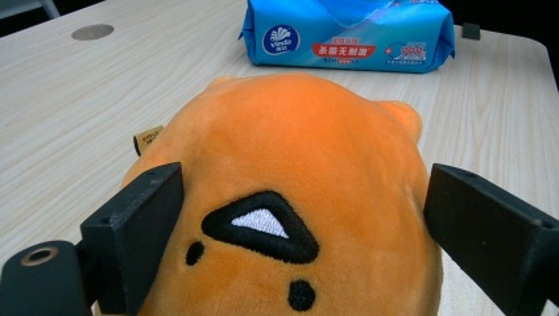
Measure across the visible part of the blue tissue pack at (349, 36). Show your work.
Real size: about 20.9 cm
Edge pixels: (240, 36), (454, 36)
Size in pixels = 454 - 240 = 214 px
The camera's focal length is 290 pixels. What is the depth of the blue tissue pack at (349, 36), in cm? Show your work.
Distance from the camera = focal length * real size / size in pixels = 290 * 20.9 / 214 = 28.3 cm
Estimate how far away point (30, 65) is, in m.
0.307
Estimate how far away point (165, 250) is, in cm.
7.7
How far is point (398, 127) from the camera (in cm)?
10.4
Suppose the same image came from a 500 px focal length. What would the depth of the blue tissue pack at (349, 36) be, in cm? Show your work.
Distance from the camera = focal length * real size / size in pixels = 500 * 20.9 / 214 = 48.8 cm
